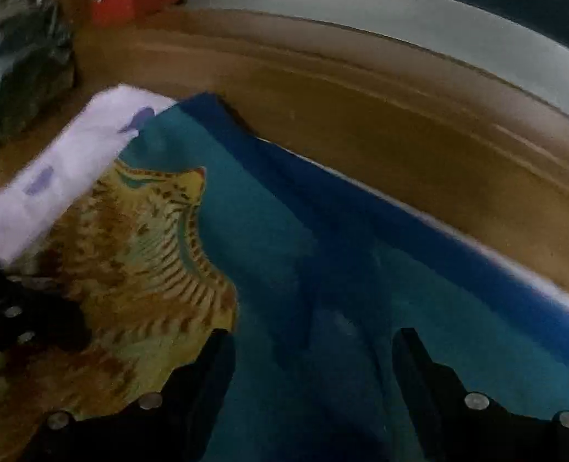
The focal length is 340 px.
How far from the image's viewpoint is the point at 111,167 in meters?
0.232

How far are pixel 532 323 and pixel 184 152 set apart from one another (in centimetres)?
25.1

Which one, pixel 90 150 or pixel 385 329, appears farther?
pixel 90 150

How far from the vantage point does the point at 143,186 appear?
0.217 metres

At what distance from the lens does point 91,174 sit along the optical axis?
0.236 meters

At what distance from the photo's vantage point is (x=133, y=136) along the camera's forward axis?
255 mm

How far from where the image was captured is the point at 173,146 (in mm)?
236

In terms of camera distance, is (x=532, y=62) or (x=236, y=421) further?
(x=532, y=62)

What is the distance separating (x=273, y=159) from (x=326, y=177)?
1.52 inches

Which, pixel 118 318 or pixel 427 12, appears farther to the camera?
pixel 427 12

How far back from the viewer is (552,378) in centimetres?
12.6

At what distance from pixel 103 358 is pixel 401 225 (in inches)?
7.17

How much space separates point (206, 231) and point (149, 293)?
0.048 meters

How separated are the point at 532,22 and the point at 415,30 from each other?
4.46 inches

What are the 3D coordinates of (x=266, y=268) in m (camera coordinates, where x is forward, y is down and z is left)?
(0.177, 0.020, 0.010)

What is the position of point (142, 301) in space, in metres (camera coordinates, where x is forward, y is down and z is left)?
(0.168, 0.037, 0.076)

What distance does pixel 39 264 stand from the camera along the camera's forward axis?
0.185m

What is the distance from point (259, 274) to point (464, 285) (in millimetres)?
111

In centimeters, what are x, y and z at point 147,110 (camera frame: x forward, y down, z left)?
(27.8, -11.0, 12.6)

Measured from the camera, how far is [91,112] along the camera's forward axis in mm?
301

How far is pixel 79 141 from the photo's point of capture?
271mm
